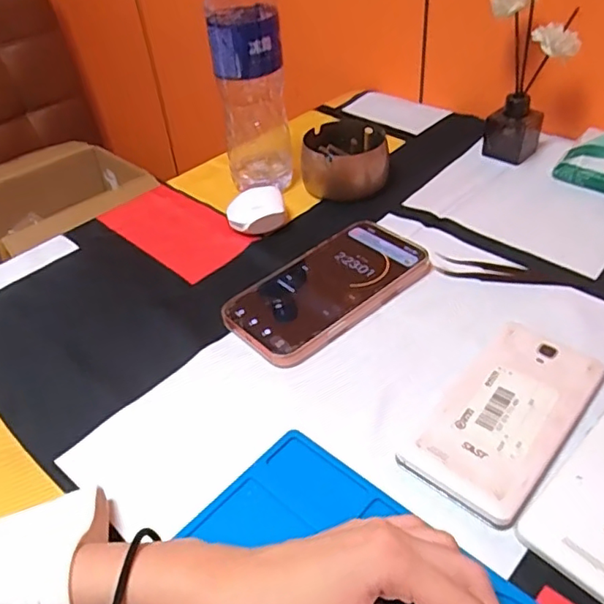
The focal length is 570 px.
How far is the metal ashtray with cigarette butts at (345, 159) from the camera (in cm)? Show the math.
Edge pixels: (300, 159), (389, 159)
Physical size across the line of sight ≈ 9.1 cm
Apparent size = 389 − 300 = 89 px
Depth = focal length × physical size ÷ apparent size = 570 × 9.1 ÷ 89 = 58.3 cm
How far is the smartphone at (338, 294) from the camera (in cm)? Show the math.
Edge pixels: (245, 343), (411, 241)
Physical size across the line of sight ≈ 15.4 cm
Apparent size = √((411 − 245)² + (343 − 241)²) = 195 px
Depth = focal length × physical size ÷ apparent size = 570 × 15.4 ÷ 195 = 45.0 cm
